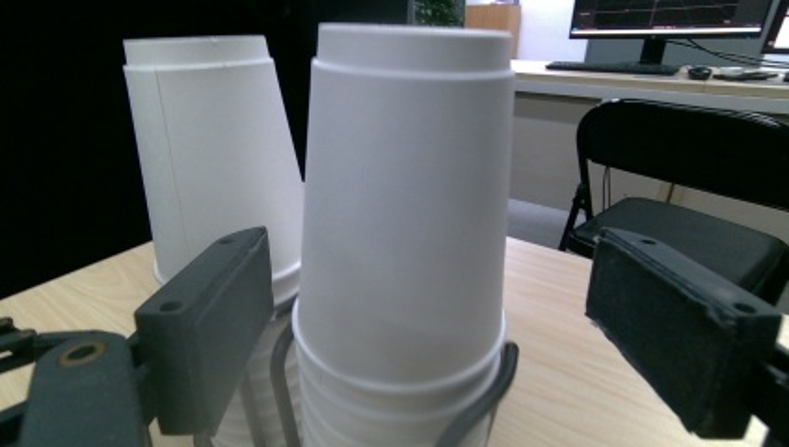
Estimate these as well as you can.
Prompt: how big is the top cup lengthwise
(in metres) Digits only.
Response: 0.109

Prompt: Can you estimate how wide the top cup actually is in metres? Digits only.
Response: 0.063

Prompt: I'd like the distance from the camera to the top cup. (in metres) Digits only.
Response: 0.110

